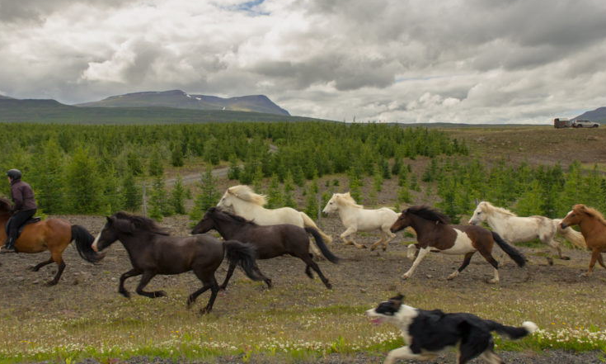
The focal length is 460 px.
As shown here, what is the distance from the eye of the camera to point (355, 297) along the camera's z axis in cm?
1034

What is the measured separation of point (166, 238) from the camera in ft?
31.2

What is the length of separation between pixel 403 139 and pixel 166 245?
44.7 m

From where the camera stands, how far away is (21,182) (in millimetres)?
11483

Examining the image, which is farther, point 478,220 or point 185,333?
point 478,220

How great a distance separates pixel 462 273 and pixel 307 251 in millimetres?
5376

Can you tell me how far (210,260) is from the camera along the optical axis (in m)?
9.18

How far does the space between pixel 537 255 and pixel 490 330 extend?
44.2 feet

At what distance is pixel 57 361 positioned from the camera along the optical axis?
20.2 feet

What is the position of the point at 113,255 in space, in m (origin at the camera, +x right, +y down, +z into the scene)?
(-5.85, 2.26, 14.06)

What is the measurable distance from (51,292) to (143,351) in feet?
17.4

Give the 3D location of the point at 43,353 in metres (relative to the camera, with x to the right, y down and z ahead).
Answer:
(-3.61, 2.38, 6.35)

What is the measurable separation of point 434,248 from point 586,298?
11.8ft

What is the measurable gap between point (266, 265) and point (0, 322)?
713 cm

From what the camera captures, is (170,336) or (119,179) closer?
(170,336)

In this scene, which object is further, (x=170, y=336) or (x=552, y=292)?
(x=552, y=292)

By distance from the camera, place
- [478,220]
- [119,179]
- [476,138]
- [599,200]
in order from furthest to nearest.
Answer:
[476,138] > [119,179] > [599,200] > [478,220]

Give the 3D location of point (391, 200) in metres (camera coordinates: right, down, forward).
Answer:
(5.73, 1.18, 29.85)

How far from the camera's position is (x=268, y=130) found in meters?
66.2

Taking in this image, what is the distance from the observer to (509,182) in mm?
30051

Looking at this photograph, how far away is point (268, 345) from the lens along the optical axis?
6.57 metres

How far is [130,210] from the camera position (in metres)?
23.9

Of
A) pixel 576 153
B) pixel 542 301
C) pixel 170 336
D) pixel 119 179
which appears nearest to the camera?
pixel 170 336
